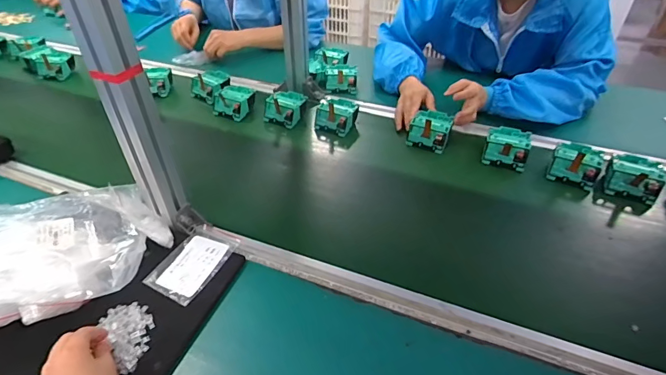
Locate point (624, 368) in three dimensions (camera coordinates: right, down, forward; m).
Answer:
(0.325, 0.202, 0.452)

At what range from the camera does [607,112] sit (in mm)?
902

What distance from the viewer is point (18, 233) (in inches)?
20.16

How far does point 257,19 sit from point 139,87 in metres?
0.690

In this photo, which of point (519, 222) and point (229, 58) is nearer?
point (519, 222)

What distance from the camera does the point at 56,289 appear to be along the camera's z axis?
46.1 cm

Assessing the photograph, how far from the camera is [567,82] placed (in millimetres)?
767

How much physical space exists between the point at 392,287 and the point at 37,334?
445 millimetres

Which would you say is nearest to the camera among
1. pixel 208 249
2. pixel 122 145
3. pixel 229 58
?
pixel 122 145

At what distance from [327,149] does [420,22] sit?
39.5 cm

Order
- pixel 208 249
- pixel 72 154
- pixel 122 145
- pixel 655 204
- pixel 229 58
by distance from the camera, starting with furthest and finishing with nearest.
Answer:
pixel 229 58 → pixel 72 154 → pixel 655 204 → pixel 208 249 → pixel 122 145

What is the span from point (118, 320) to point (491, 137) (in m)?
0.652

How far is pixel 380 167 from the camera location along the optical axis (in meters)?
0.767

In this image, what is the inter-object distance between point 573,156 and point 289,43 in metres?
0.573

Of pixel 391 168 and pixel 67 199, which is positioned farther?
pixel 391 168

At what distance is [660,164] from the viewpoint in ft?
2.150

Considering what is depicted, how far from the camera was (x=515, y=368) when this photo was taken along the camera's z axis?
1.477ft

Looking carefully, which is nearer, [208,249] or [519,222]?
[208,249]

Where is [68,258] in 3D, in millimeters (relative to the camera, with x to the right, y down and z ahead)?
(-330, 89, 492)

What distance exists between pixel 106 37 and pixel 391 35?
27.80 inches

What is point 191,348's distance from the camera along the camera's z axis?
46.5 centimetres

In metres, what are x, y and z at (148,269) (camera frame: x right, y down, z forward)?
(-0.253, 0.113, 0.543)

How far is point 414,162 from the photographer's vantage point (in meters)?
0.751
